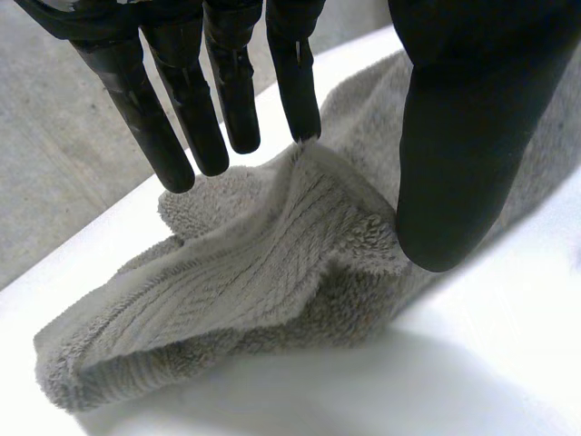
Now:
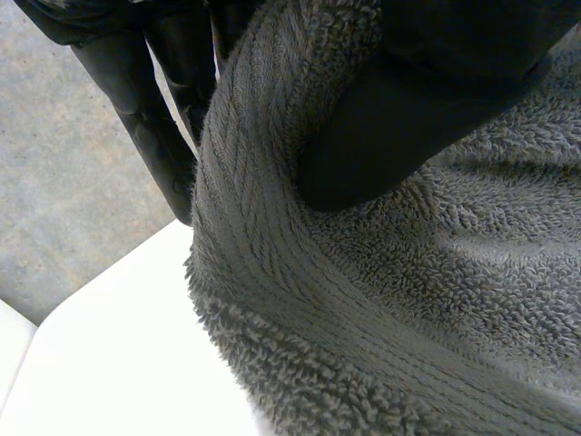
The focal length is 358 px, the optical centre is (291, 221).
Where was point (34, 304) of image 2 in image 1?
out of view
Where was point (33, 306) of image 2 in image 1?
out of view
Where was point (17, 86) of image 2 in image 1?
out of view
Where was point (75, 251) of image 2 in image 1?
out of view
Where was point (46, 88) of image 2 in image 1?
out of view
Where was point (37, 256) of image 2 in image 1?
out of view
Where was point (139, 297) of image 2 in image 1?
out of view
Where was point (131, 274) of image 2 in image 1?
out of view
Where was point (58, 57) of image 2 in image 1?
out of view
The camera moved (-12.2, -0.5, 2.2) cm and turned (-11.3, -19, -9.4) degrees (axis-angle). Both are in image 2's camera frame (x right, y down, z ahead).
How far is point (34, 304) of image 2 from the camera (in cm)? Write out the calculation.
Match in image 1: out of view, so can't triangulate
Depth ≈ 56.5 cm
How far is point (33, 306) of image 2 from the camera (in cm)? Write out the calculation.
Match in image 1: out of view, so can't triangulate
Depth ≈ 56.4 cm
